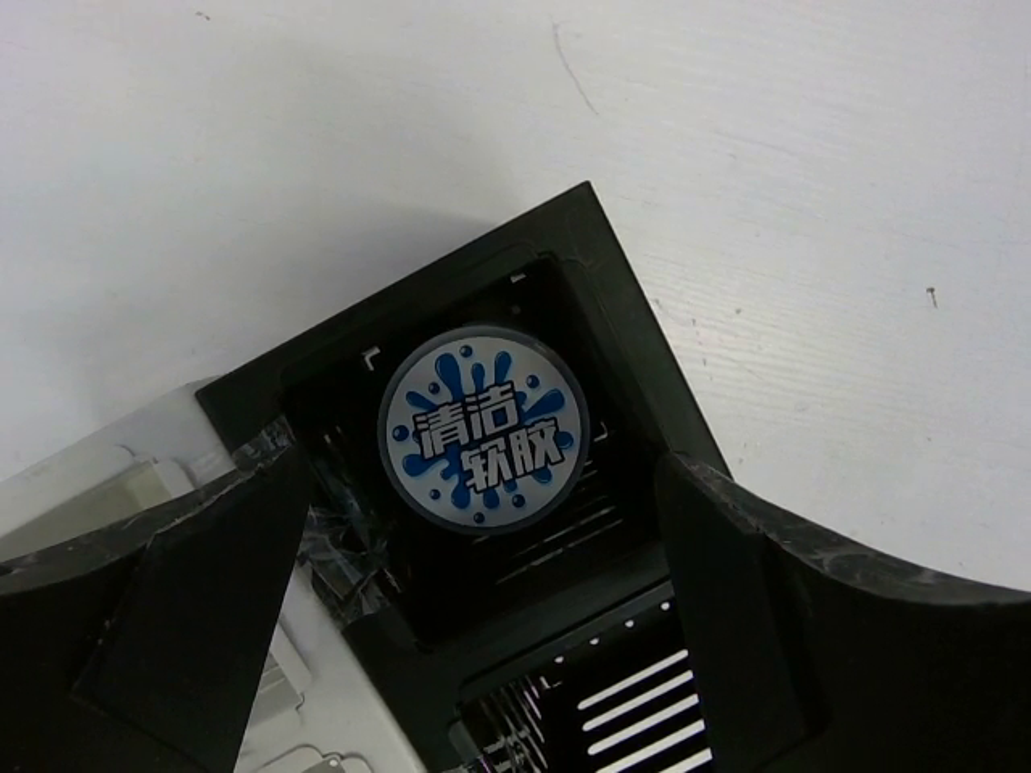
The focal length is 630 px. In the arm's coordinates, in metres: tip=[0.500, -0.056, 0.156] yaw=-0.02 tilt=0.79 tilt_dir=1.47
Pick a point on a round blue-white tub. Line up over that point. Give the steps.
Round blue-white tub: at (482, 425)
Where the gripper would land: (476, 436)
Error right in the picture ≈ 0.002 m
Error up in the picture ≈ 0.003 m
Picture right, in the arm's axes = (cos(yaw), sin(yaw)) = (cos(-0.02), sin(-0.02)) = (1.000, -0.020)
Picture up, in the arm's axes = (-sin(yaw), cos(yaw)) = (0.020, 1.000)
Move = error right * picture right + error up * picture up = 0.002 * (1.000, -0.020) + 0.003 * (0.020, 1.000) = (0.002, 0.003) m
Target = tip + move = (0.500, -0.056) + (0.002, 0.003) = (0.502, -0.053) m
Distance to move = sqrt(0.002^2 + 0.003^2) = 0.004 m
Lined up before the move (within 0.02 m)? 0.004 < 0.02, so yes
